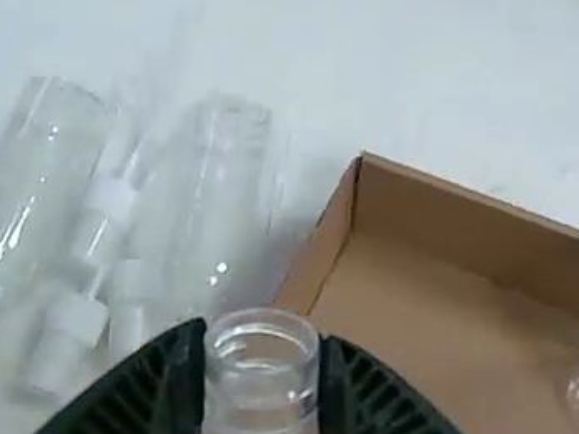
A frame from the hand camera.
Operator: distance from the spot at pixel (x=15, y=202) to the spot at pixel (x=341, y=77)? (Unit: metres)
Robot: 0.171
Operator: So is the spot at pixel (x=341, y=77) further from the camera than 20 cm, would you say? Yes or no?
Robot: Yes
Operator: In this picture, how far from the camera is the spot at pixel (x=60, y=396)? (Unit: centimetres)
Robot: 29.9
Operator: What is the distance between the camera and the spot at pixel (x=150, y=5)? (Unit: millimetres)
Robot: 421
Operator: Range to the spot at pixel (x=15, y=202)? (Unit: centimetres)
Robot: 35.3
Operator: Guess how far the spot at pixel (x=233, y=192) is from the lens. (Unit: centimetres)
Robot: 35.1
